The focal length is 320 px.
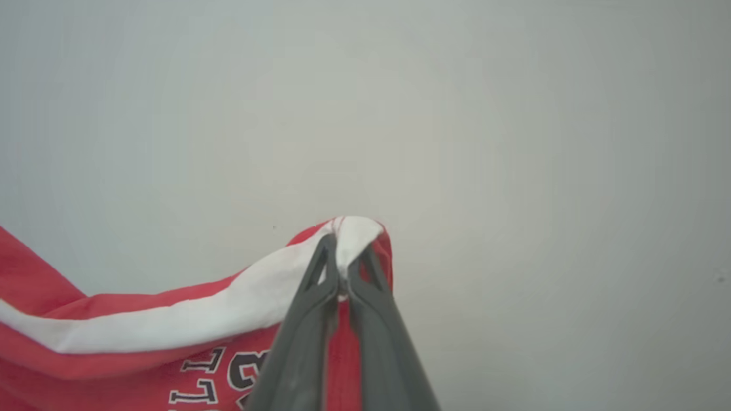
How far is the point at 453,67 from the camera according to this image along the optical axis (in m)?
0.413

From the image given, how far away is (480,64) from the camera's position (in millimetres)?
404

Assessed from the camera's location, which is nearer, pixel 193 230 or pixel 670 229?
pixel 670 229

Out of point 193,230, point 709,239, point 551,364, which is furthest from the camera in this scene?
point 193,230

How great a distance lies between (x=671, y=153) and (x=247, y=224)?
584mm

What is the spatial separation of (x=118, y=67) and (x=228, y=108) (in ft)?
0.696

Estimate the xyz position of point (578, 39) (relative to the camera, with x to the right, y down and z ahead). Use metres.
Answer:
(0.238, -0.185, 0.372)

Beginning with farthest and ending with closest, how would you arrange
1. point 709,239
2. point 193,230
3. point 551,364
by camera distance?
1. point 193,230
2. point 551,364
3. point 709,239

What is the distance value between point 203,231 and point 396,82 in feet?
1.390

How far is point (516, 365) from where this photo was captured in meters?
0.445

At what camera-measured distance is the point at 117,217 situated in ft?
2.039

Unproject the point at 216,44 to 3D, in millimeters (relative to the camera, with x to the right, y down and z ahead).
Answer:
(-230, -249, 507)

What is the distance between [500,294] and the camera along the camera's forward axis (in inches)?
17.15

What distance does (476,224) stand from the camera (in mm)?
431

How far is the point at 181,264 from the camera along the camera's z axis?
61.4 cm

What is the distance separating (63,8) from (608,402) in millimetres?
1054

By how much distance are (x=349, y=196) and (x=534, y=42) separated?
0.296 meters

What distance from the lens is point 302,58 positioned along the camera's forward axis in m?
0.472

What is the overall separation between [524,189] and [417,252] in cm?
16.2

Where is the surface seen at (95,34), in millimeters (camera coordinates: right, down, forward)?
(-454, -289, 534)

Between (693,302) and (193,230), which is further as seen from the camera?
(193,230)

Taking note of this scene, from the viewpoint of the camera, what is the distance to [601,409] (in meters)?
0.418
